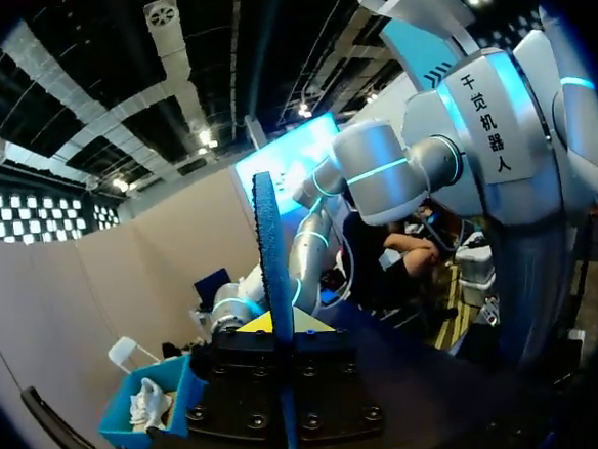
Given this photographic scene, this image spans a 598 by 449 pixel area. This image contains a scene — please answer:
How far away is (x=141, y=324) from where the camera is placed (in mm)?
1796

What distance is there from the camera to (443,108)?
36.2 cm

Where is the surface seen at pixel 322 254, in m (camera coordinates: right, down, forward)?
(0.064, 0.083, 0.592)

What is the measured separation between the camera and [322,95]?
6903 mm

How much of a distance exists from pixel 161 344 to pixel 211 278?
1358 millimetres

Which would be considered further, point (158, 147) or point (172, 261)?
point (158, 147)

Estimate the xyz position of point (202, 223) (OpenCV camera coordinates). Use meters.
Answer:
(-1.041, -0.006, 2.177)

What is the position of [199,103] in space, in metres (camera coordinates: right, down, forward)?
(-2.645, -3.277, 4.715)

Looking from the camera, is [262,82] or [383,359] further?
[262,82]

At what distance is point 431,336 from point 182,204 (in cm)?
262.5

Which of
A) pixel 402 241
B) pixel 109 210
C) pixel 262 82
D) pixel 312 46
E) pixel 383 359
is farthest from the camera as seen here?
pixel 109 210

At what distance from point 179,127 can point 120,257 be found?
197.16 inches

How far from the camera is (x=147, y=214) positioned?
6.855 feet

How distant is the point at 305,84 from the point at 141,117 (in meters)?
5.047

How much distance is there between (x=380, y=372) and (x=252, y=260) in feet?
6.402

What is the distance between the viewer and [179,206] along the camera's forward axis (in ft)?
7.020

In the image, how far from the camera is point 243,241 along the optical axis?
2.235 m

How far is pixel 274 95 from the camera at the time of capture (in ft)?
19.735

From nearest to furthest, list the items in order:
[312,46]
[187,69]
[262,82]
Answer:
[187,69], [312,46], [262,82]

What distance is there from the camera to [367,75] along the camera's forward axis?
6.129 meters

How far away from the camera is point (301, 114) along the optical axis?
748.1 centimetres

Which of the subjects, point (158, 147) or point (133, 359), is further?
point (158, 147)

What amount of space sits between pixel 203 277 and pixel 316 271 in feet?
6.643
